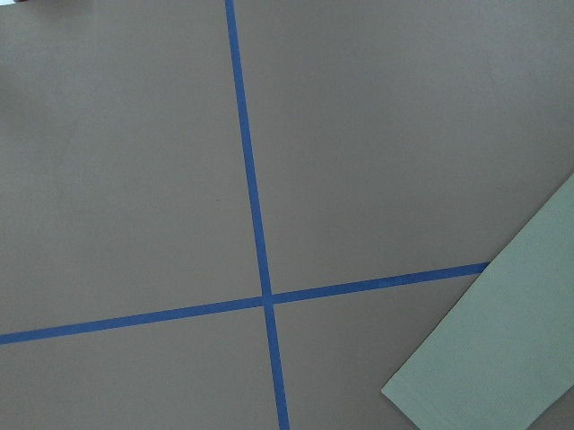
Input: Give me the range from the camera to the spot at pixel (522, 47). Answer in centimetres. Say it as you would aloud.
Output: forty-seven centimetres
Input: I need the actual distance from the spot at pixel (184, 130) to the spot at pixel (494, 337), not the on-screen one. Answer in centimetres. Say it as you would aloud.
Output: thirty-nine centimetres
Input: Looking at this photo, what's the depth of the spot at pixel (494, 337)? Answer in centimetres. Say it as you would aloud.
Output: forty-one centimetres
Input: Camera distance of the spot at pixel (68, 155)? Answer in centimetres. Say it as you would aloud.
Output: forty-seven centimetres
Input: What's the z-distance of the spot at pixel (226, 255) from the camera? Answer in centimetres. Say it as you would aloud.
Output: forty-four centimetres
